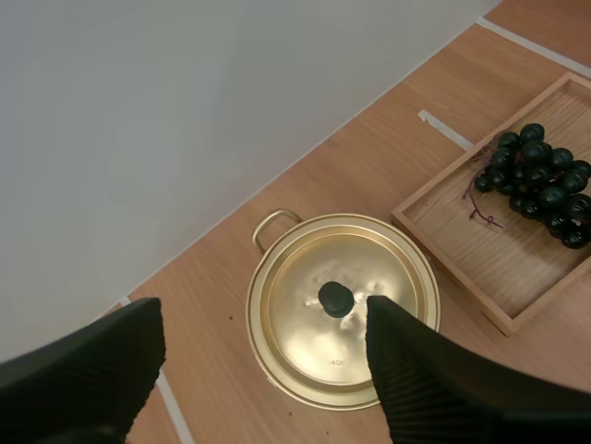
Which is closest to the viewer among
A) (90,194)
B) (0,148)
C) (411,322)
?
(411,322)

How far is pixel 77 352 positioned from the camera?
2.92 inches

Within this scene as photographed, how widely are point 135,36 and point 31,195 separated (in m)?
0.16

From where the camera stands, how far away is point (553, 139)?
38.9cm

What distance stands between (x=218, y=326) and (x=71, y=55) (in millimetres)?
296

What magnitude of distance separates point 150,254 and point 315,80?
0.932 feet

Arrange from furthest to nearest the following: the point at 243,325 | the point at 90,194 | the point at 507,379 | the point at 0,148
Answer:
1. the point at 243,325
2. the point at 90,194
3. the point at 0,148
4. the point at 507,379

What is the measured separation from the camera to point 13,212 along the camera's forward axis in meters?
0.30

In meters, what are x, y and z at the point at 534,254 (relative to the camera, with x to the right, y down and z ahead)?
(0.226, 0.033, 0.347)

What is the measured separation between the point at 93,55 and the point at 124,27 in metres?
0.03

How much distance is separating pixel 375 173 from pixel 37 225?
35.6 cm

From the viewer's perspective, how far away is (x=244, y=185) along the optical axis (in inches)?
17.83

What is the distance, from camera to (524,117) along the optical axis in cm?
40.0

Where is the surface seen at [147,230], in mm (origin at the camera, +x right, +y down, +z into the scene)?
(-176, 11, 408)

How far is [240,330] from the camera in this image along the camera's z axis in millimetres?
405

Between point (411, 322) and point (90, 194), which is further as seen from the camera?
point (90, 194)

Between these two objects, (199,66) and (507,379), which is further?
(199,66)

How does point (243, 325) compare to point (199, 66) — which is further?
point (243, 325)

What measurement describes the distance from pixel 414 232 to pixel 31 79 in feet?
1.14

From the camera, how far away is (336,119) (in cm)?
46.9

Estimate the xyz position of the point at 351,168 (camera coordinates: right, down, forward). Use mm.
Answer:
(62, -66, 453)

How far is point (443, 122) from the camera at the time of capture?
445mm

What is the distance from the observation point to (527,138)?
13.81 inches
